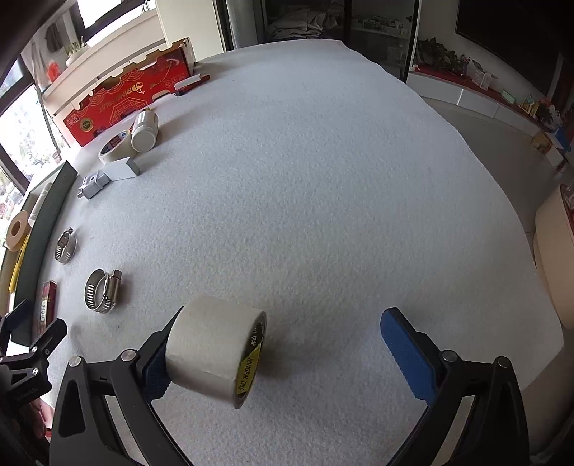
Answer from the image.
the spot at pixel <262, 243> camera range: 14.2cm
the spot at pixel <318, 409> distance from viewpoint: 9.4cm
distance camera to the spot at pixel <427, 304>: 11.5cm
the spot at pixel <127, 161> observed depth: 17.1cm
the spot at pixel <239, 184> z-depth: 16.8cm
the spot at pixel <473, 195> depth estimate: 15.0cm
